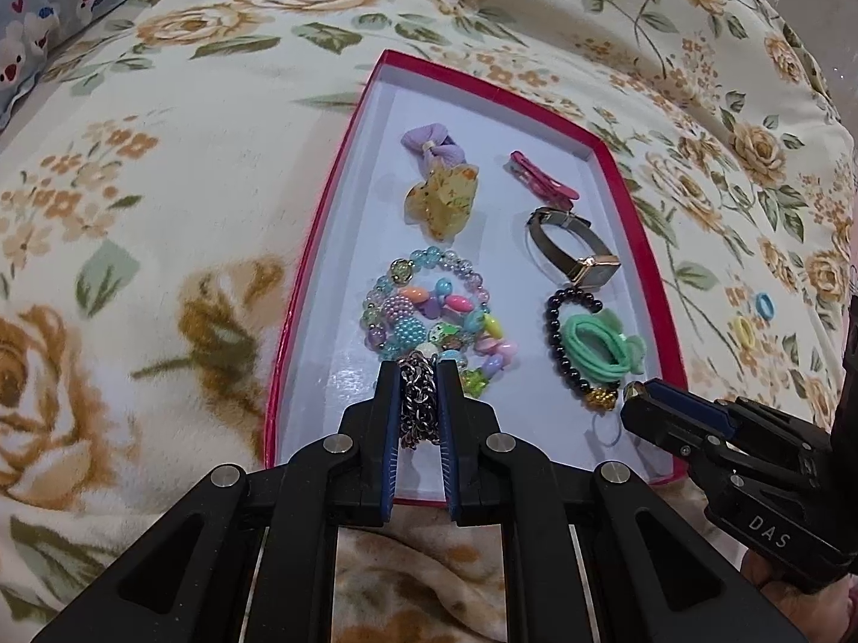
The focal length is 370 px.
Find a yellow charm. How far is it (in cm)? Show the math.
Pixel: (441, 201)
Edges: (427, 179), (469, 214)
Size in pixels = √((469 − 427)² + (214 − 179)²) = 55 px
True size ≈ 2.9 cm
Depth = focal length × true size / size in pixels = 370 × 2.9 / 55 = 19.5 cm
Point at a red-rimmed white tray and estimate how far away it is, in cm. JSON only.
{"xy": [327, 369], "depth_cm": 14.5}
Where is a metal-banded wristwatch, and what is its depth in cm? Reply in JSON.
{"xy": [587, 271], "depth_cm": 20.3}
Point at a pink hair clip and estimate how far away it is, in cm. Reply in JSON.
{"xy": [554, 192], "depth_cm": 24.7}
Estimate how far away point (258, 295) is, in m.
0.15
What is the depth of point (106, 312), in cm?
13.8
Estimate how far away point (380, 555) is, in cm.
11.3
